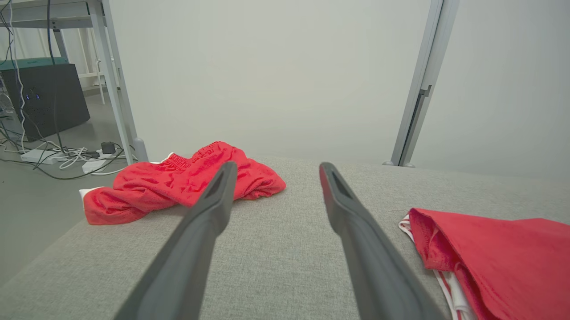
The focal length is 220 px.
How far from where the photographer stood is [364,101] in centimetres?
68.3

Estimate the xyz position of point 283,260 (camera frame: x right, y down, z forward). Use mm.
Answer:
(-1, 115, 235)

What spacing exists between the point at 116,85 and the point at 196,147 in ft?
1.466

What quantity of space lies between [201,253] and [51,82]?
2.127 m

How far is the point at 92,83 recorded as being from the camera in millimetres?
2747

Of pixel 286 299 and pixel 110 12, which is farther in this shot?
pixel 110 12

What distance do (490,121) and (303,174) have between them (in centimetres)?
66.2

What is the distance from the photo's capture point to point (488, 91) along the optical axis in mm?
616

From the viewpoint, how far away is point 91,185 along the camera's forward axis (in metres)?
0.975

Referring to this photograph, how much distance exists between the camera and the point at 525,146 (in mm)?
660

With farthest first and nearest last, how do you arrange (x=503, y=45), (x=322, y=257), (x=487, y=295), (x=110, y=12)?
(x=110, y=12) → (x=503, y=45) → (x=322, y=257) → (x=487, y=295)

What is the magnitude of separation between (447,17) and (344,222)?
2.474 ft

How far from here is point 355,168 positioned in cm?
44.6

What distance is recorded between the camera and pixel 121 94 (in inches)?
32.30

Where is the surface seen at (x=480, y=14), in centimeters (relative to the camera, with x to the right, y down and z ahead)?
(51.6, -37.5, 54.3)

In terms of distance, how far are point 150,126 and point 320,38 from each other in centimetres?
70.0

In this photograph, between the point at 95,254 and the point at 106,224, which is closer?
the point at 95,254

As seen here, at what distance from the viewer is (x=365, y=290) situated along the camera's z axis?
56mm

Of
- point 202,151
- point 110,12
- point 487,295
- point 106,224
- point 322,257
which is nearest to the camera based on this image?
point 487,295

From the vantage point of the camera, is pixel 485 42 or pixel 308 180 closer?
pixel 308 180

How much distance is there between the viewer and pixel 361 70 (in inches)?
25.52

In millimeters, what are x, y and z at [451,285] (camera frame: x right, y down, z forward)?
(159, 125, 201)

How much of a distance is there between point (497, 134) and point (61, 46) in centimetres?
253.7
